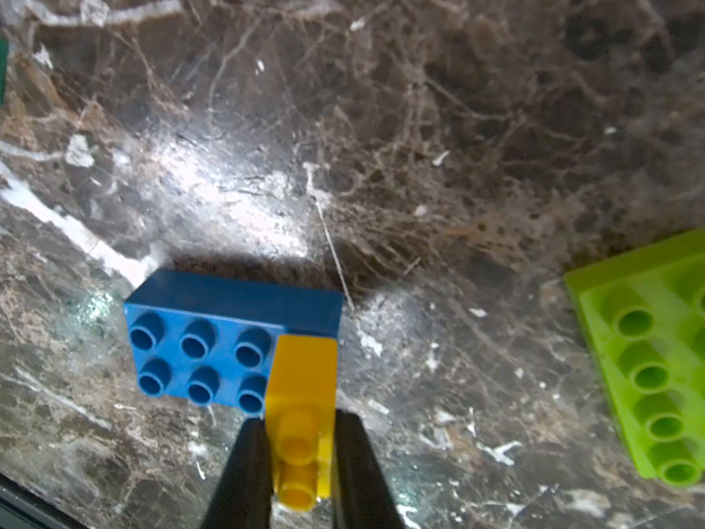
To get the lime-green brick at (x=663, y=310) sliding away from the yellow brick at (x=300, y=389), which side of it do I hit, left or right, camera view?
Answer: left
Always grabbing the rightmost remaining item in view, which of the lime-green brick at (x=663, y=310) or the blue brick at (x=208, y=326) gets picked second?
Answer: the blue brick
